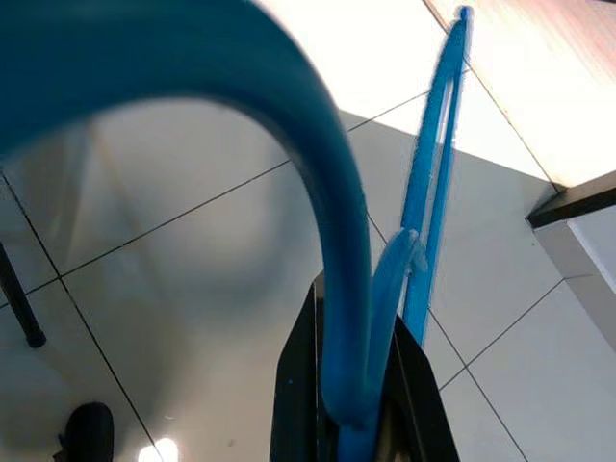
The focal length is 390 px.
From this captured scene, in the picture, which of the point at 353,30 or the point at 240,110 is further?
the point at 353,30

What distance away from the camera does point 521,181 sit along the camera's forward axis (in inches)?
36.18

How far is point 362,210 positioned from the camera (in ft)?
0.209

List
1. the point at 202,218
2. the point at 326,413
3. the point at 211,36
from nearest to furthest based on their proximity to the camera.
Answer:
the point at 211,36, the point at 326,413, the point at 202,218

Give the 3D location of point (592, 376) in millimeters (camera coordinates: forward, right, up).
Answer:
(831, 617, -324)

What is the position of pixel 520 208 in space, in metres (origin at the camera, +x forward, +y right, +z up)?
(0.902, 0.500, 0.042)

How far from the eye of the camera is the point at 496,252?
862 mm

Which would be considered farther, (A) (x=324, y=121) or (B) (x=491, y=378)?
(B) (x=491, y=378)

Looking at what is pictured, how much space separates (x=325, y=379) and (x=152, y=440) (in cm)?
69.4

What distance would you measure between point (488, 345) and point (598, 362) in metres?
0.259

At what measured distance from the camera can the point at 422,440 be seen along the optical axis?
6.4 centimetres

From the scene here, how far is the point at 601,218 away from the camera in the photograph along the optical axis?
80.1cm

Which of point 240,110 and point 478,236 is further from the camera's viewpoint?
point 478,236

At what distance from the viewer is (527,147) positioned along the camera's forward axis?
3.149ft

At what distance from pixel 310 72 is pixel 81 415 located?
715 mm

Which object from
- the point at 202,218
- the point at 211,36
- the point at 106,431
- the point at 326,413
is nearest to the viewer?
the point at 211,36

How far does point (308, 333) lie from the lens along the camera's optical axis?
79 mm

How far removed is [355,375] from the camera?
65mm

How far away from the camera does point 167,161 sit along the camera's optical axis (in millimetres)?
774

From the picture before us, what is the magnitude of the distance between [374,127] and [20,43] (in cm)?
88.4

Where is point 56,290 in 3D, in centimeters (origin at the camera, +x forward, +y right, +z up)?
(65.2, -42.0, -10.7)

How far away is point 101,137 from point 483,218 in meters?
0.825

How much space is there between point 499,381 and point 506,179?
0.452 meters
